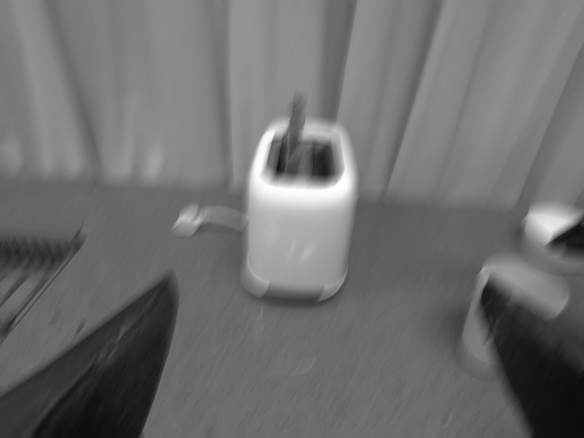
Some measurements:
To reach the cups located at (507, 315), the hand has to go right.
